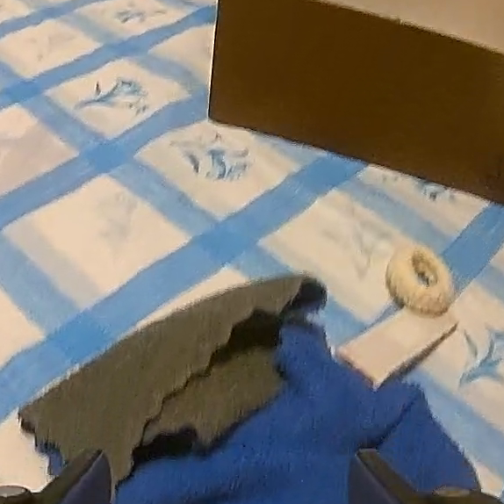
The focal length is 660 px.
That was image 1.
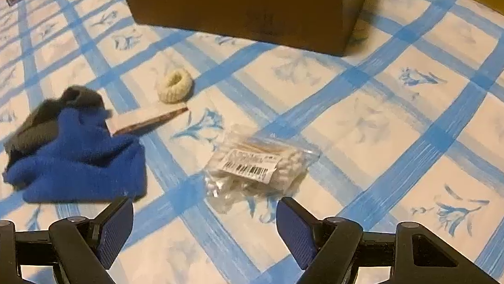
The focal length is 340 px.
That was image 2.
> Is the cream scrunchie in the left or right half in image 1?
right
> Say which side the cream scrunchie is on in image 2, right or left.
left
